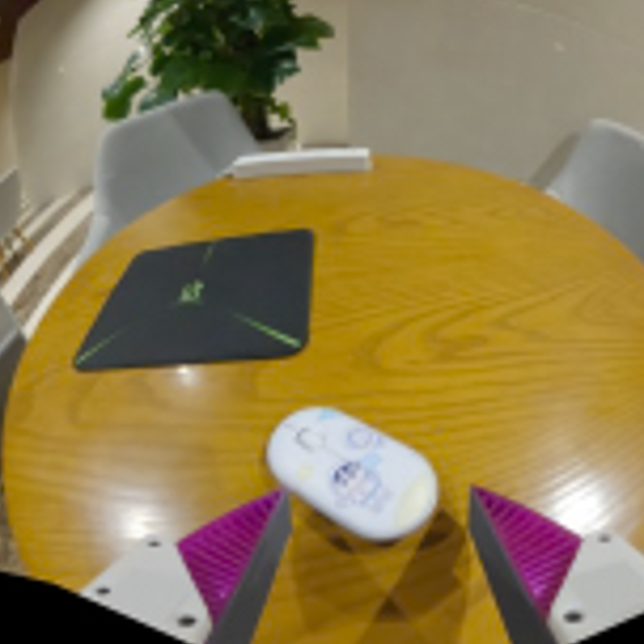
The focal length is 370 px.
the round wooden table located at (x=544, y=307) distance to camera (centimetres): 31
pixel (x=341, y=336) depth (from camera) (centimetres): 31
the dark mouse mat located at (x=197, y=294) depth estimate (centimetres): 37
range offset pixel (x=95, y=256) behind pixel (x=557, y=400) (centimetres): 25
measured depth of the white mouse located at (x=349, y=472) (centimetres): 20
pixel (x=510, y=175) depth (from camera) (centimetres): 100
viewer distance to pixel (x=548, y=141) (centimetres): 90
